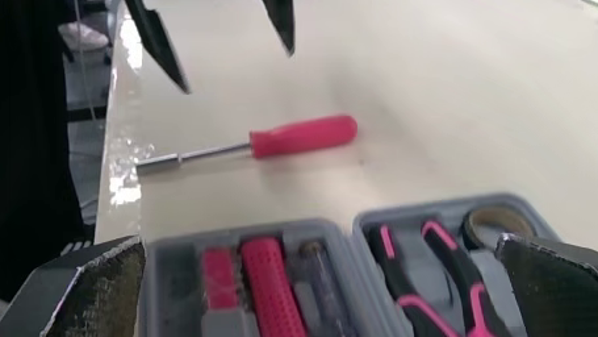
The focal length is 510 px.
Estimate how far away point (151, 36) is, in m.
0.316
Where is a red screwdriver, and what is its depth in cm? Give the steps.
Position in the image: (327, 132)
Opposite edges: (137, 165), (356, 127)
Span in pixels = sqrt((356 - 137)^2 + (165 - 127)^2) = 222 px
Actual span ≈ 17.5 cm
Distance from the camera = focal length * actual span / span in pixels = 510 * 17.5 / 222 = 40.2 cm
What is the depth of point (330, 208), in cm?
35.5
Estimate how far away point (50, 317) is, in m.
0.064
